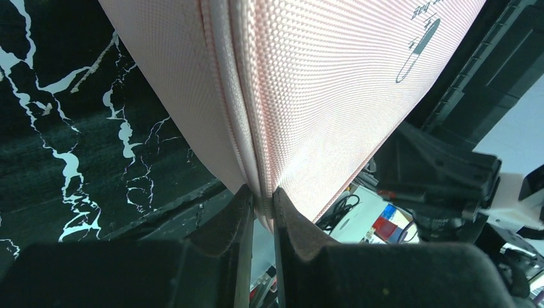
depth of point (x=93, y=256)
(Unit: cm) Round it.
Somewhere near 3 cm.
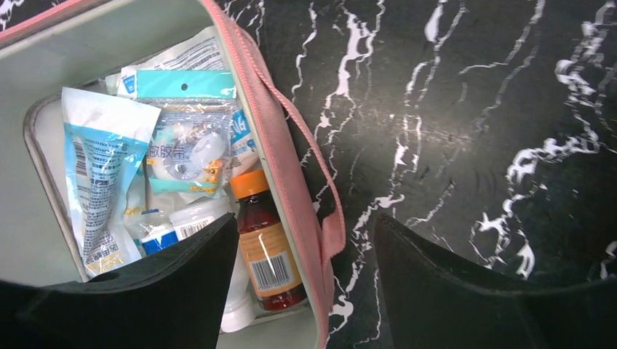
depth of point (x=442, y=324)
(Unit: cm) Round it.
Somewhere near 7 cm.
